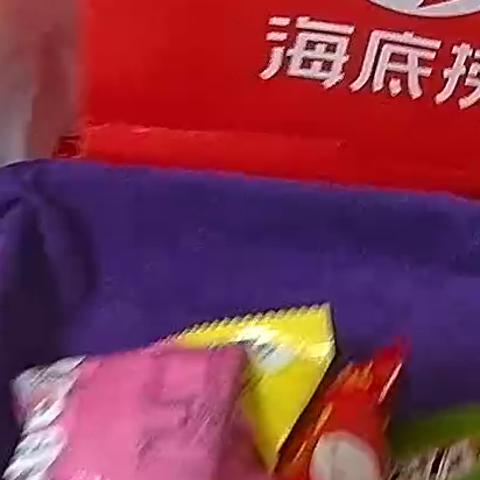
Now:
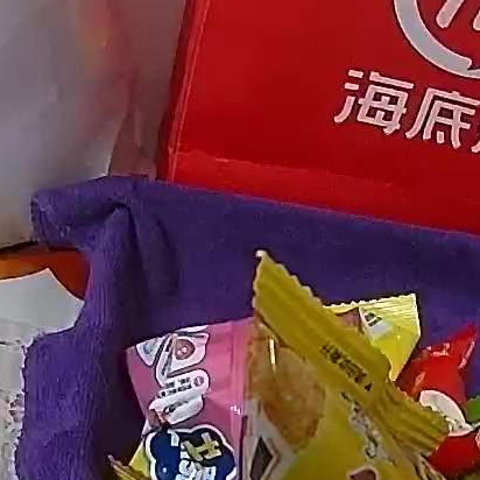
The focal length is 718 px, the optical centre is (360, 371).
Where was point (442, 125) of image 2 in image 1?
[395, 72]
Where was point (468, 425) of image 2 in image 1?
[381, 475]
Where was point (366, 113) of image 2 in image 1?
[299, 65]
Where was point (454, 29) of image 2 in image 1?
out of view
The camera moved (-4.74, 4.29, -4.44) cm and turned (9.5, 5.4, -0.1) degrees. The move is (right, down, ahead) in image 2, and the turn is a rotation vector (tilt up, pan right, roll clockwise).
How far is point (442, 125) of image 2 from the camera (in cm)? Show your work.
In image 1: (395, 72)
Lens distortion: too large to triangulate
Depth by eye: about 30.6 cm
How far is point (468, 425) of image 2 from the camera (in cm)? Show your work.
In image 1: (381, 475)
Lens distortion: small
With the camera's turn undone = (381, 475) rotated by (-9.5, -5.4, 0.1) degrees = (312, 601)
Parallax in y = 601 - 425 = 176 px
Pixels from centre = 601 - 371 = 230 px
Depth = (focal length * move down - pixels from centre * move ahead) / parallax = (718 * 4.29 - 230 * (-4.44)) / 176 = (3080.22 - (-1021.2)) / 176 = 4101.42 / 176 = 23.3 cm
